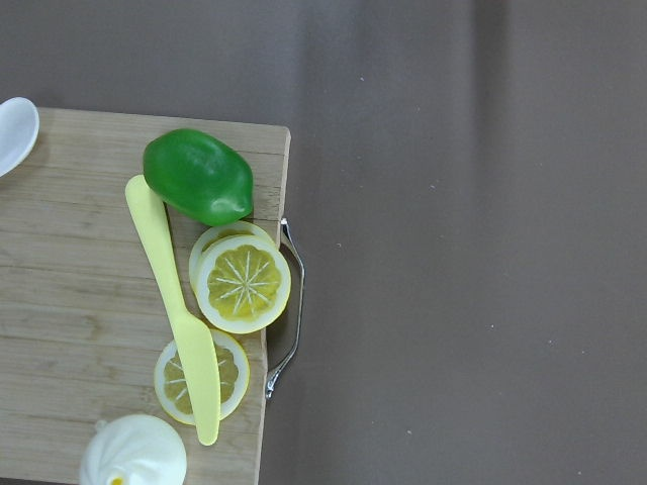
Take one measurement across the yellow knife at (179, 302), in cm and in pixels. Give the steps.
Actual size ≈ 16.8 cm
Edges: (141, 175), (218, 430)
Size in pixels = √((218 - 141)² + (430 - 175)²) = 266 px
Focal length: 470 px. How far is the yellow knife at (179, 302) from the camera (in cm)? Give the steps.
Distance = focal length · actual size / size in pixels = 470 · 16.8 / 266 = 29.7 cm
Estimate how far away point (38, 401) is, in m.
0.294
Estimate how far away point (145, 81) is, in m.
0.335
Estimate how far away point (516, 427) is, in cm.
30.5
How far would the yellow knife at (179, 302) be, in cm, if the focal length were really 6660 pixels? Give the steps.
Distance = focal length · actual size / size in pixels = 6660 · 16.8 / 266 = 420.6 cm
